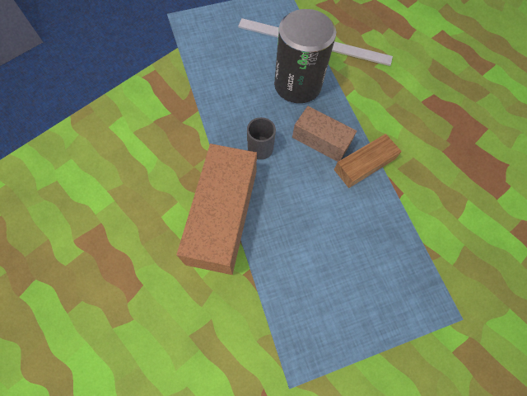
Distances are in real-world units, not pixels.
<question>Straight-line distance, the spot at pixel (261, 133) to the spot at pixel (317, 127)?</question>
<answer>about 8 centimeters</answer>
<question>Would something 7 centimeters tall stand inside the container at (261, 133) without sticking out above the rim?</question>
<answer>nope</answer>
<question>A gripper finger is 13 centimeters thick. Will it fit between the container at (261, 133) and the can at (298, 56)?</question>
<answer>nope</answer>
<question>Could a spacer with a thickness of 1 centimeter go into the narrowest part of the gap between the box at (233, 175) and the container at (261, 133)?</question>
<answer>yep</answer>
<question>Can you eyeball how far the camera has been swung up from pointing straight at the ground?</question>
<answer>about 23°</answer>
